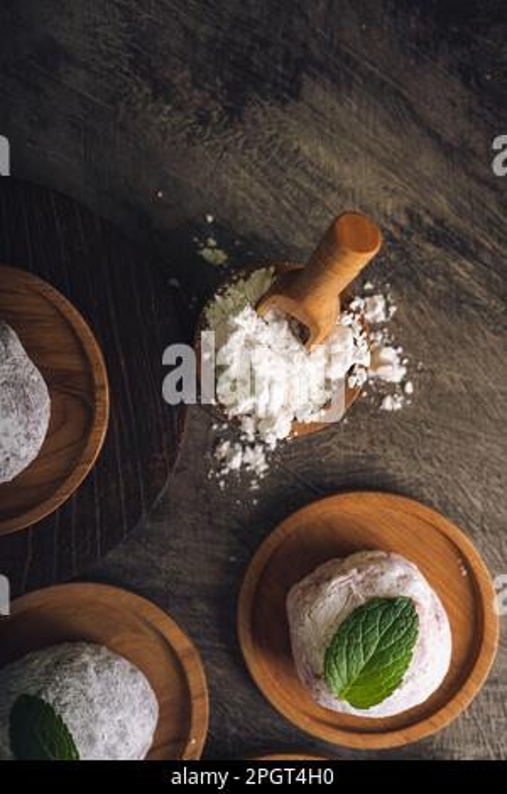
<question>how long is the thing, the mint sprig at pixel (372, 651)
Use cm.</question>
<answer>approximately 5.0 cm</answer>
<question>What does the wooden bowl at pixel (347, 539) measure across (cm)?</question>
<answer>approximately 11.5 cm</answer>
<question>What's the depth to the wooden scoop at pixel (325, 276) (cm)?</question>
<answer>approximately 57.3 cm</answer>
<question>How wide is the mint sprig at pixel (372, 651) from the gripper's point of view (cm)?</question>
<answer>approximately 3.3 cm</answer>
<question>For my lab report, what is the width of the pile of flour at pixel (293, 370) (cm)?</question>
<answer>approximately 8.2 cm</answer>
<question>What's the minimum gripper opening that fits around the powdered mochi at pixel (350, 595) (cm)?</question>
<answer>approximately 7.2 cm</answer>
